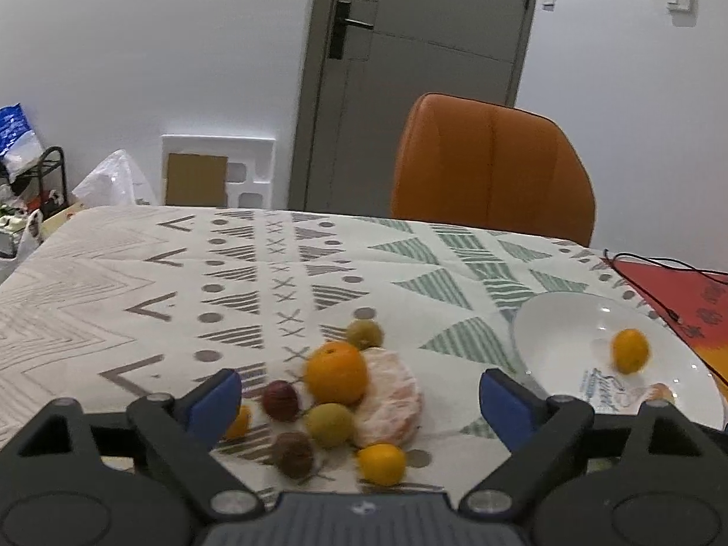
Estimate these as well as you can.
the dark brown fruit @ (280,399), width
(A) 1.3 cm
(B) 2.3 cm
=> (B) 2.3 cm
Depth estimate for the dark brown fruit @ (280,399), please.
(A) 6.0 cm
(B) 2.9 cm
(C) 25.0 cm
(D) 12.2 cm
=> (C) 25.0 cm
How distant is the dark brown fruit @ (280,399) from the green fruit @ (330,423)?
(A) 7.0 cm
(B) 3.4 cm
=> (B) 3.4 cm
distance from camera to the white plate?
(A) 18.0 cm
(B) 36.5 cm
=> (B) 36.5 cm
